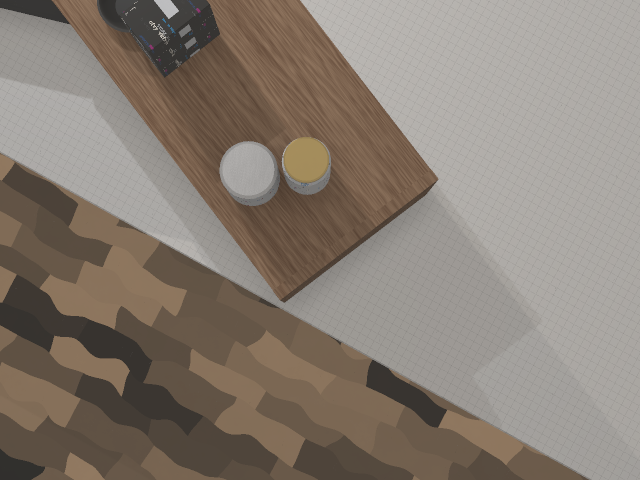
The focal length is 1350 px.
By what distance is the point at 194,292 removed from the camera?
292.8cm

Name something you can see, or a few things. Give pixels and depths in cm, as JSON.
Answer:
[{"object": "jar", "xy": [306, 165], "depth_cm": 168.6}]

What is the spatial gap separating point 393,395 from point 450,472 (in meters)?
0.205

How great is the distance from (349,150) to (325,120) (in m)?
0.052

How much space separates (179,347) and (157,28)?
1.352 meters

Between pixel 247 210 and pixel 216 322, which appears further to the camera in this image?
pixel 216 322

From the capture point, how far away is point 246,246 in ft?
5.978

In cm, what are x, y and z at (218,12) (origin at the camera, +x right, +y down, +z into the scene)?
(-13.8, -31.0, 184.2)

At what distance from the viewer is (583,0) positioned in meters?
2.074

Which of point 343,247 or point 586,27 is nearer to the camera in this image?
point 343,247

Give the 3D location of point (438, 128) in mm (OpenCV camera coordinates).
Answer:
(181, -170, 2062)

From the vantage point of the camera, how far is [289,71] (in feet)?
6.027

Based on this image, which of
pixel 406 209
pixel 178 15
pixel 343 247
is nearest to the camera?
pixel 178 15

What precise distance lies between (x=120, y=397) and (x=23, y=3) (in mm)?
1151

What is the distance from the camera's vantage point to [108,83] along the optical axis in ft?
6.779

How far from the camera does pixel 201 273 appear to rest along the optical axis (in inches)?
115.39

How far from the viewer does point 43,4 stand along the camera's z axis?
1961 mm

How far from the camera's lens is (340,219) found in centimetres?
182.5
